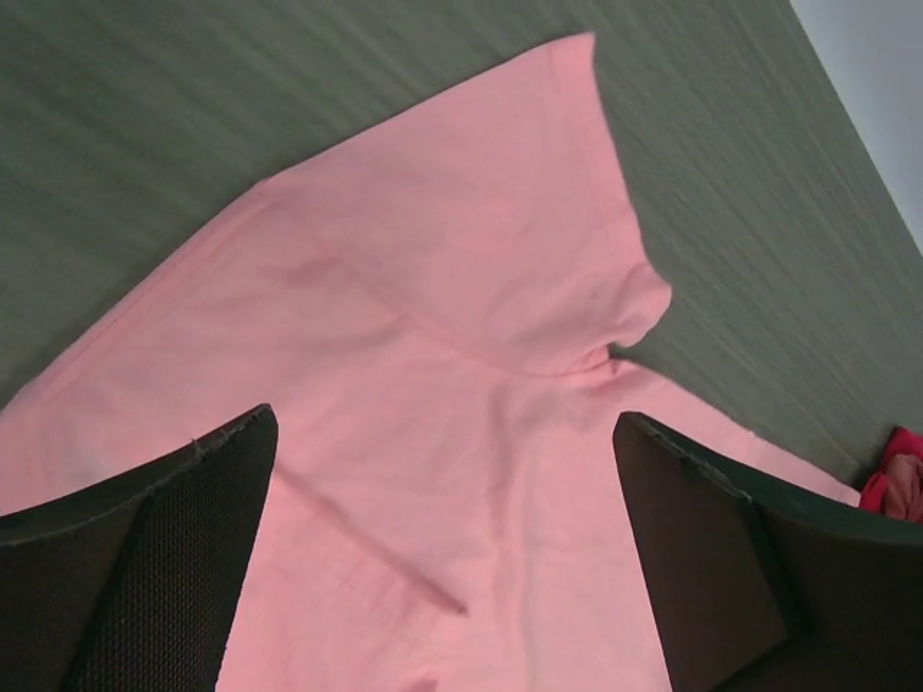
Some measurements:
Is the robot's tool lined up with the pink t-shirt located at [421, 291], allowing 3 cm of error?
Nope.

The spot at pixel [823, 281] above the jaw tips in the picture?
Yep.

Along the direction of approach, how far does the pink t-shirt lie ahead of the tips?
11 cm.

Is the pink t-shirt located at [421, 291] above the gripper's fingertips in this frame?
Yep.

